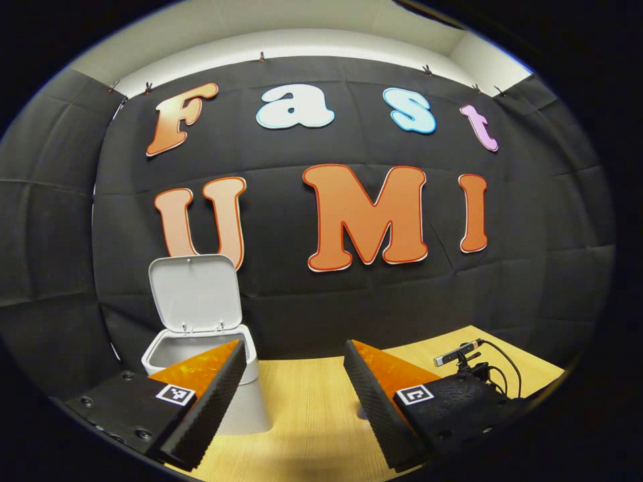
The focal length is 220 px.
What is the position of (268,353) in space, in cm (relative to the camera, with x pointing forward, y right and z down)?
(65.6, -17.7, 46.2)

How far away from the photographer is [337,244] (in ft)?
1.929

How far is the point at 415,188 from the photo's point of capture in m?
0.603

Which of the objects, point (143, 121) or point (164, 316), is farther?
point (143, 121)

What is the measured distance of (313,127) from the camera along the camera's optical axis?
573 millimetres

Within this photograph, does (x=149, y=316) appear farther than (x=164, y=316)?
Yes

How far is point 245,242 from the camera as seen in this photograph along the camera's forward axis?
56.6 centimetres

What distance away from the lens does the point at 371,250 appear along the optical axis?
0.600 m

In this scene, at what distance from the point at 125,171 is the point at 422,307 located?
4.072 ft

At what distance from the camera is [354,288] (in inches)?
24.44

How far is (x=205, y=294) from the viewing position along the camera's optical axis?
1.401ft

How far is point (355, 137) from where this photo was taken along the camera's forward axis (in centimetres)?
58.5

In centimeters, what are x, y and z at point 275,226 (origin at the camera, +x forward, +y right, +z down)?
(56.9, -12.4, -4.5)

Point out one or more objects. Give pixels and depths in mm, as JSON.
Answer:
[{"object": "white bin", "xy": [199, 346], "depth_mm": 408}]

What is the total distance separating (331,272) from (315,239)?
114 millimetres

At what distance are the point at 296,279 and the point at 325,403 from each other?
17.58 inches

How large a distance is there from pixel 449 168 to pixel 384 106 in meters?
0.328
